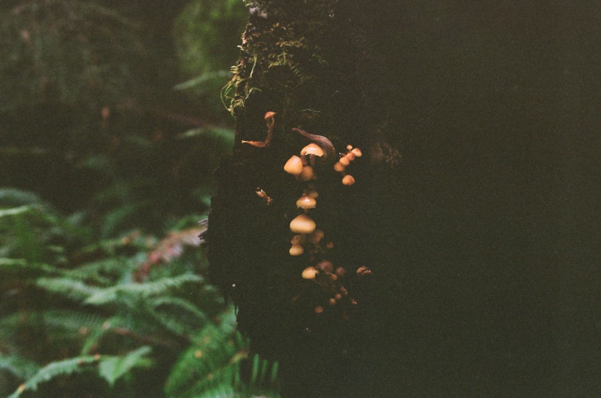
For this image, determine the depth of the mushroom cluster at (307, 226).
43.6 cm

Report the depth value at the mushroom at (268, 131).
45.5 cm

Looking at this photo, what's the depth of the spot at (583, 144)?
45.3 cm

What depth does the camera see the spot at (529, 158) at?
45.6 cm

Calculate the distance from the mushroom at (268, 131) to the mushroom cluster at (307, 226).
10.5 cm

How much distance lies between the spot at (583, 144) and the spot at (386, 335), point to point?
28.6 cm

